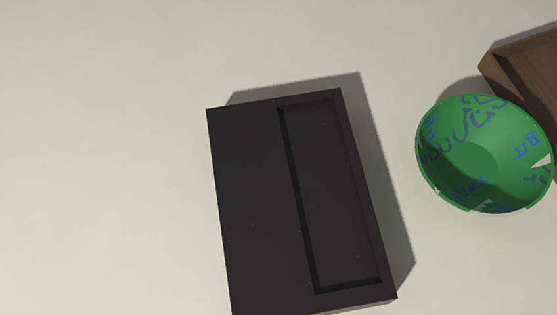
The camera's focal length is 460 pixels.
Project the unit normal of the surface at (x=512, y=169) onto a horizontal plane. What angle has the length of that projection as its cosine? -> 44 degrees.
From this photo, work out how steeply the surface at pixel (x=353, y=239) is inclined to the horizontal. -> 0 degrees.
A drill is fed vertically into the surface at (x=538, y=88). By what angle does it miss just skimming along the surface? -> 90 degrees.
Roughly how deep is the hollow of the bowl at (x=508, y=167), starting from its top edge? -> 2.7 cm.
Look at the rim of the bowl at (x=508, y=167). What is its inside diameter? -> 8.0 cm.
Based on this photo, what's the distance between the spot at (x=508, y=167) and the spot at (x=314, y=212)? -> 13.4 cm.
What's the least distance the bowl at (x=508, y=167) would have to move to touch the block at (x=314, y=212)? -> 3.3 cm.
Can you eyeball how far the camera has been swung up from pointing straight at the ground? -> 24 degrees.
